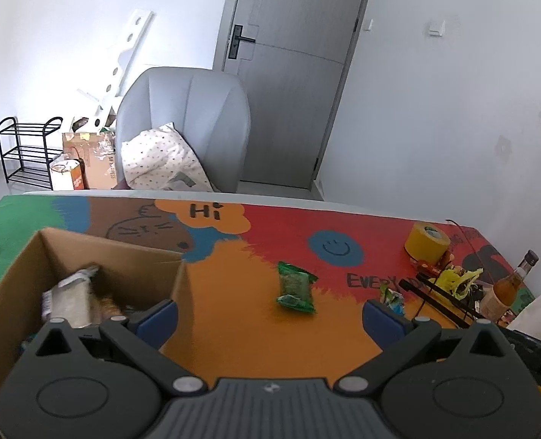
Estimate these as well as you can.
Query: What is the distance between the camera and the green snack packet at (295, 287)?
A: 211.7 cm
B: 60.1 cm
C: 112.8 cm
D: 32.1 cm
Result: D
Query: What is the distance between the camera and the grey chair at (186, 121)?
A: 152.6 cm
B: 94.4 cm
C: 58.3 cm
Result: B
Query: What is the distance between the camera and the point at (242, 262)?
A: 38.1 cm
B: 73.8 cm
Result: A
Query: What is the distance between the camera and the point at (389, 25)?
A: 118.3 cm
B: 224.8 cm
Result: A
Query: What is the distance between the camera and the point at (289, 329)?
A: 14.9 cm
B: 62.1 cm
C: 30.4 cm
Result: C
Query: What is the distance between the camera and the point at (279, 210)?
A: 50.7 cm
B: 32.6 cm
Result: A
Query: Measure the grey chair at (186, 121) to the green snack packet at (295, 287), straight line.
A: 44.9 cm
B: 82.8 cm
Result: B
